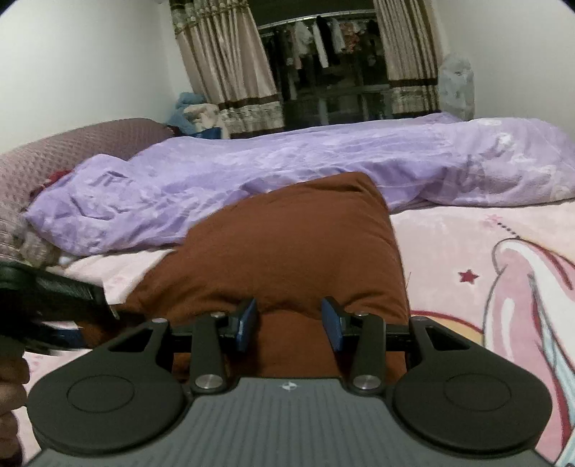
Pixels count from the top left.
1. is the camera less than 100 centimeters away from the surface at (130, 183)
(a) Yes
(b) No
(a) Yes
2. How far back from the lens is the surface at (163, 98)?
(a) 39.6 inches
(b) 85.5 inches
(b) 85.5 inches
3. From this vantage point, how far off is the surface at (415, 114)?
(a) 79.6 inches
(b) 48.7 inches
(a) 79.6 inches
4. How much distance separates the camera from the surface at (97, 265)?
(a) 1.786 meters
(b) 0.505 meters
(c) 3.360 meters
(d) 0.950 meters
(b) 0.505 meters
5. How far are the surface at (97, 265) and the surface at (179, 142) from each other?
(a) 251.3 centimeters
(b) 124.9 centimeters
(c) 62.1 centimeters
(b) 124.9 centimeters
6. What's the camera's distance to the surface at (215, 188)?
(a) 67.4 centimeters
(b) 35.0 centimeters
(a) 67.4 centimeters
